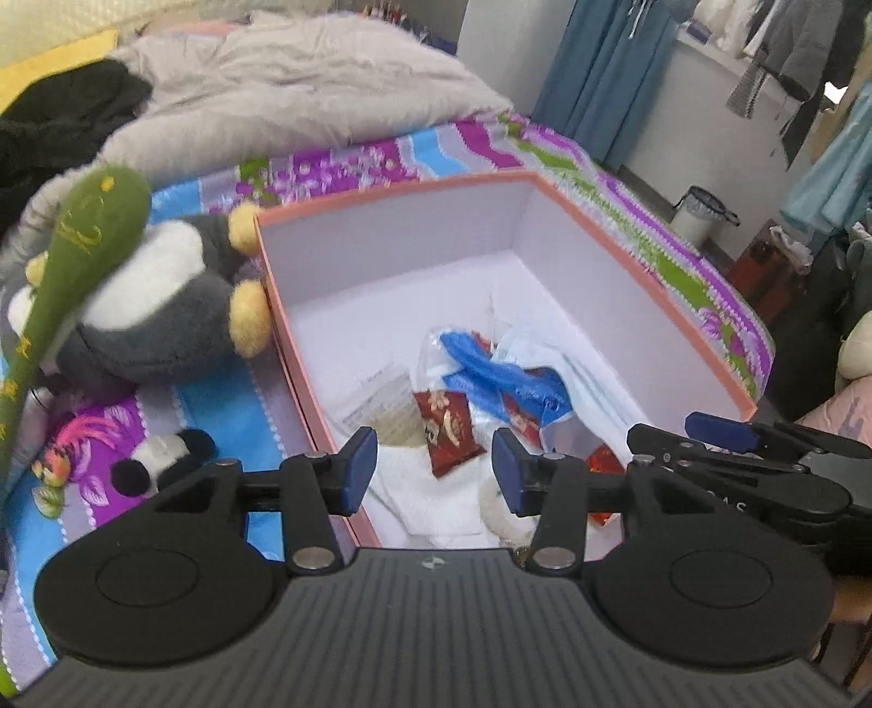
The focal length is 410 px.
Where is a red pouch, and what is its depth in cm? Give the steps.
Pixel: (447, 420)
Edges: (441, 389), (459, 465)
Size in the image = sqrt((459 - 441)^2 + (465 - 389)^2) = 78 px
Real size: about 6.0 cm
Distance = focal length * real size / size in the image = 410 * 6.0 / 78 = 31.5 cm
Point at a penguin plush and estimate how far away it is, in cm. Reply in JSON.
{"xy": [158, 305], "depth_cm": 25.6}
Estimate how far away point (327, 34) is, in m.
0.819
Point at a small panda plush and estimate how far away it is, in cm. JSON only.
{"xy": [164, 458], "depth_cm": 23.9}
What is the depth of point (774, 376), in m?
1.154
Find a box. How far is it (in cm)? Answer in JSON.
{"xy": [393, 191], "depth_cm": 35.5}
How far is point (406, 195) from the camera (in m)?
0.365
